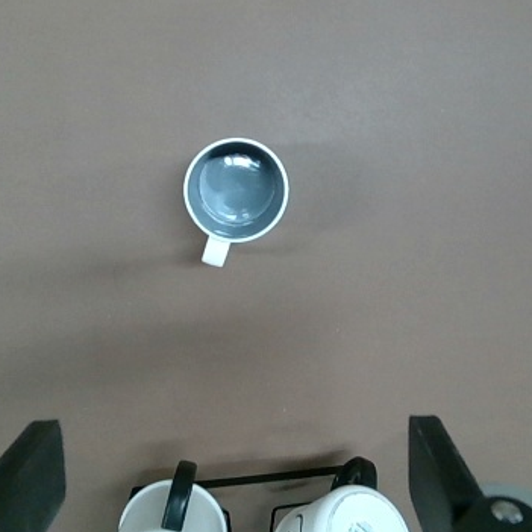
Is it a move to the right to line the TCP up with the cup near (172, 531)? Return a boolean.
False
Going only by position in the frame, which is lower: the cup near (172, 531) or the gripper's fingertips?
In the frame, the cup near (172, 531) appears lower than the gripper's fingertips.
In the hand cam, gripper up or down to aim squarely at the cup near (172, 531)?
It's down.
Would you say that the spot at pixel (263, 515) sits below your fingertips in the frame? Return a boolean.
True.
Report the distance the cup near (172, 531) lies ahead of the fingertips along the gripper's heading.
Approx. 9.9 inches.
